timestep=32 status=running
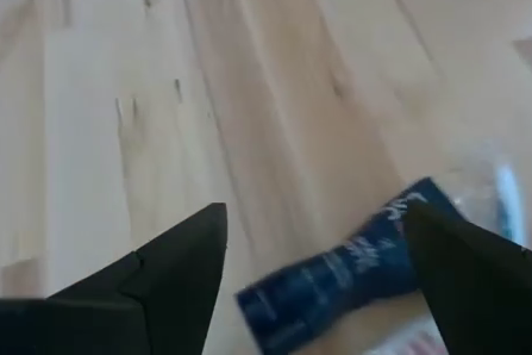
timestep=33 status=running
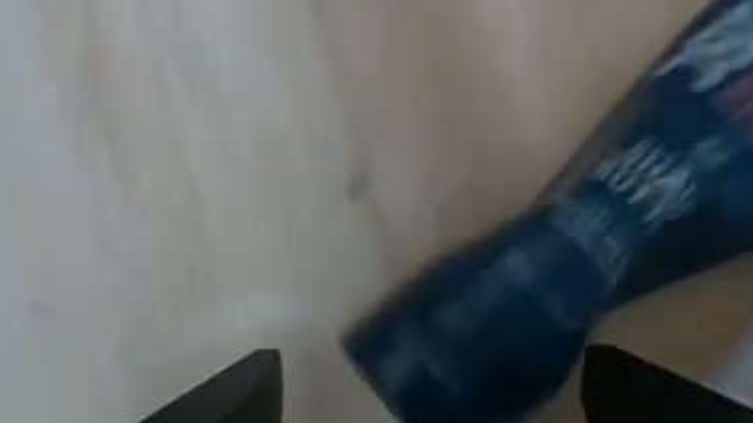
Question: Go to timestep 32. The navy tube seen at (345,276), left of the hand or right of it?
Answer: Right

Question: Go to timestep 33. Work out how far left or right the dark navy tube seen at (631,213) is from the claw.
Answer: Right: 2.8 cm

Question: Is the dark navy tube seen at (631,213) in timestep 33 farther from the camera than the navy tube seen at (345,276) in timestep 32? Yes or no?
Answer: No

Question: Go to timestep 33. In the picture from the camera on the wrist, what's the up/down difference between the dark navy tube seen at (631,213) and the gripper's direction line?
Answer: Up: 2.7 cm

